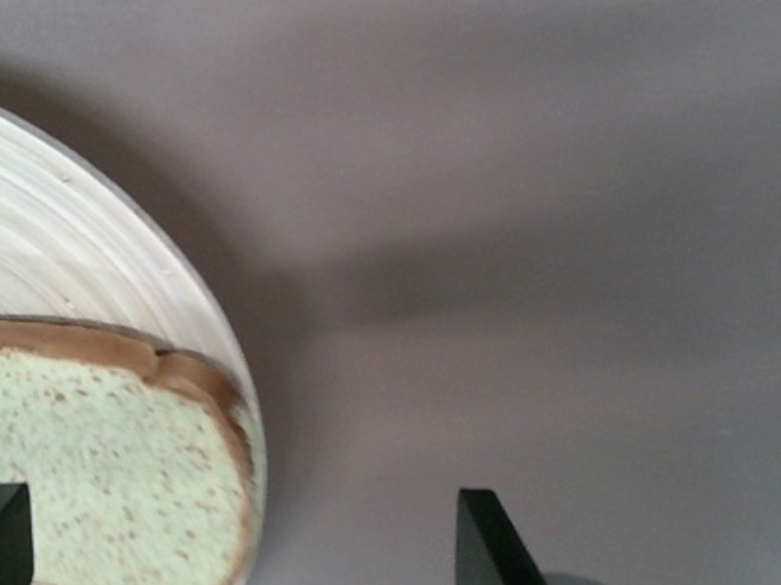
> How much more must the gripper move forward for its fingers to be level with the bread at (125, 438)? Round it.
Approximately 0.08 m.
